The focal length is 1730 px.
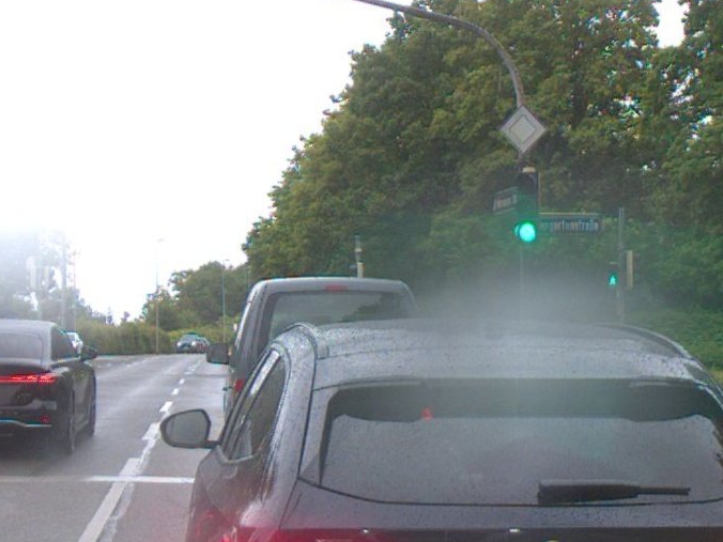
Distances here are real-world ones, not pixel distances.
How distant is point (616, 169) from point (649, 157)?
1589 millimetres

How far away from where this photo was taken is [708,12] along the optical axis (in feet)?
174

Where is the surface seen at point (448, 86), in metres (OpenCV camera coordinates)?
(3.27, -6.59, 65.03)

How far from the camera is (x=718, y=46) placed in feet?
177

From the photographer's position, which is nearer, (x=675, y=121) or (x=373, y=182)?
(x=675, y=121)

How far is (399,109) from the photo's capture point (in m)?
70.9

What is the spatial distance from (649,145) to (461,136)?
6703 mm

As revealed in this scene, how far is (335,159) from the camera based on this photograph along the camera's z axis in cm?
7373

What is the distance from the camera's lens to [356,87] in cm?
7205

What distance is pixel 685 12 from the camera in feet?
176

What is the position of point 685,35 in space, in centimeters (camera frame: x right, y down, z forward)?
(1008, -699, 5445)

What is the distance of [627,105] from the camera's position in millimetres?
57839

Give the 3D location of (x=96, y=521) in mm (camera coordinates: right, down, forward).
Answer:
(-1984, 1788, 12863)

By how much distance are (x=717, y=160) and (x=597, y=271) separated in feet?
14.8

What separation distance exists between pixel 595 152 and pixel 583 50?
3.90 metres

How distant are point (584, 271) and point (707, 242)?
4.05 metres

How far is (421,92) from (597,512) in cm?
6262

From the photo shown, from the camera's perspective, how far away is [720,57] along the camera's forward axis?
169 feet

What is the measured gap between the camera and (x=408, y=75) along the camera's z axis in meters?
67.4
